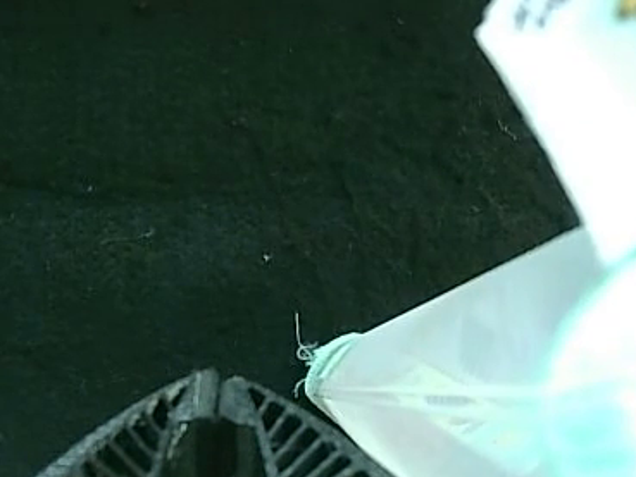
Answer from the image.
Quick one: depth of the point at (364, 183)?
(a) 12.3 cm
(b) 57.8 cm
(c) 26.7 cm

c

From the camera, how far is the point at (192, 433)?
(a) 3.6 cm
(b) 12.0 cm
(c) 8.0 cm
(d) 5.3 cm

b

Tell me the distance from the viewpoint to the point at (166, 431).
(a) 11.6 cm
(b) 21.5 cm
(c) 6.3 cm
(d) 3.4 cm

a

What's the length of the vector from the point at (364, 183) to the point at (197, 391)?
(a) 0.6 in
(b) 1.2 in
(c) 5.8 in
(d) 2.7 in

c

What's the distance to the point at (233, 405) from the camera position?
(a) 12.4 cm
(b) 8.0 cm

a

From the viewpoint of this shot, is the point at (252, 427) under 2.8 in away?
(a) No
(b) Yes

a

